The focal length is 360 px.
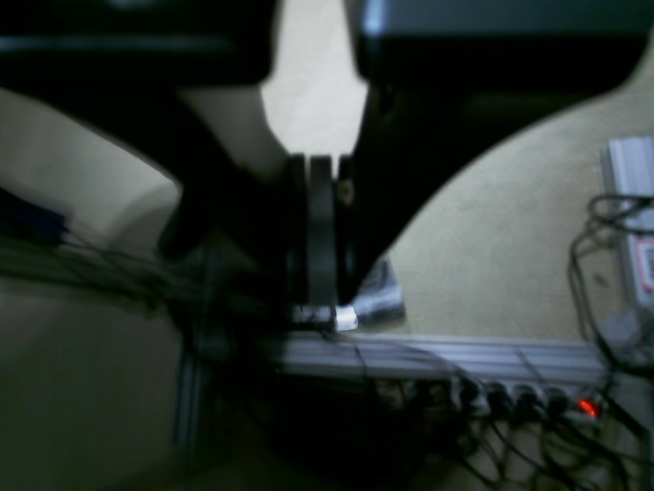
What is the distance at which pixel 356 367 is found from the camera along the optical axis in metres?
0.659

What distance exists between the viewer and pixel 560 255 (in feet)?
2.187

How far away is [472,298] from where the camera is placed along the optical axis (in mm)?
683

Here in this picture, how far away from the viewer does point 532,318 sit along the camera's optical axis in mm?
652

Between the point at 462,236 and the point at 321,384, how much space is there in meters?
0.392

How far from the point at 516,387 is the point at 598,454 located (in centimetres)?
12.9

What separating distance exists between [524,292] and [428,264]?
0.167 m

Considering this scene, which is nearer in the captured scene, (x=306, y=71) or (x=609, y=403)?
(x=609, y=403)

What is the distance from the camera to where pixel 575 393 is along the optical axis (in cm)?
57.1

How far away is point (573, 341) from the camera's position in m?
0.612

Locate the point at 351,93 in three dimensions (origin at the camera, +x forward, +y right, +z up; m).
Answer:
(0.822, 0.056, 0.345)

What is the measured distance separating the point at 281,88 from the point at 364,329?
60.8 cm

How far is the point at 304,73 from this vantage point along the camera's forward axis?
87.4 centimetres

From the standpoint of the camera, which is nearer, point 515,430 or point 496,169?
point 515,430

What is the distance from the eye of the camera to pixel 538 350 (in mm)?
612

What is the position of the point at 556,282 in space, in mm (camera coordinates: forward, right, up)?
(657, 400, -65)

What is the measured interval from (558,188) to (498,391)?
388mm

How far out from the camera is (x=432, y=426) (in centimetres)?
60.7

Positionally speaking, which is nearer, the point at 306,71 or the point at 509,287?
the point at 509,287

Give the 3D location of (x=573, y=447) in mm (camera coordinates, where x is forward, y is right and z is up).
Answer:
(555, 362, -297)

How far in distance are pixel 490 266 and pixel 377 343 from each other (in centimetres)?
25.7
